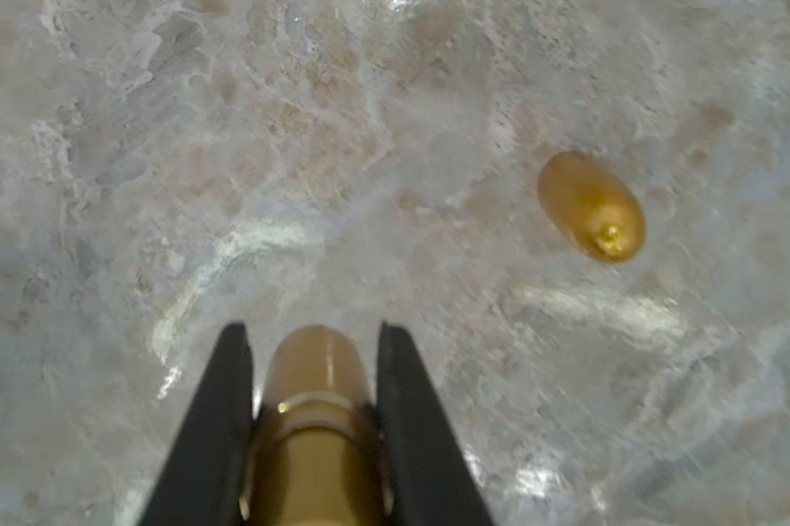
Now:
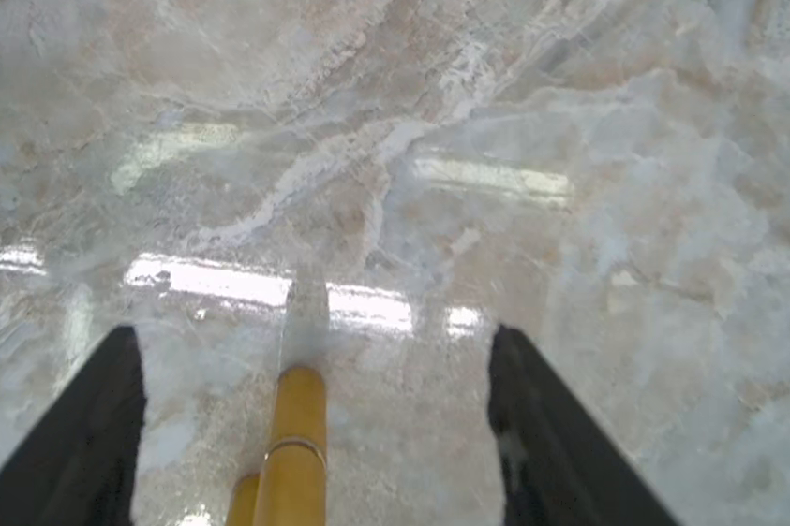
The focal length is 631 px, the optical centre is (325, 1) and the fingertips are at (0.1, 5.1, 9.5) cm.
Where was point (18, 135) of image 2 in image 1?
[22, 482]
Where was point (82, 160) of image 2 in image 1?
[87, 523]
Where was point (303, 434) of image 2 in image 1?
out of view
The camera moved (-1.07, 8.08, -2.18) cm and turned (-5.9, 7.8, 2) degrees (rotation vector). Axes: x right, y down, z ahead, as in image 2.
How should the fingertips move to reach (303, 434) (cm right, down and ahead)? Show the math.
Match in image 1: out of view, so can't triangulate
Depth ~ 18.9 cm
Right of the camera ~ -0.6 cm
Down from the camera ~ 12.2 cm
Offset = (right, down, depth) - fingertips = (-0.6, 12.2, 18.9) - (0.1, 5.1, 9.5) = (-0.7, 7.1, 9.4) cm
Between the fingers? no
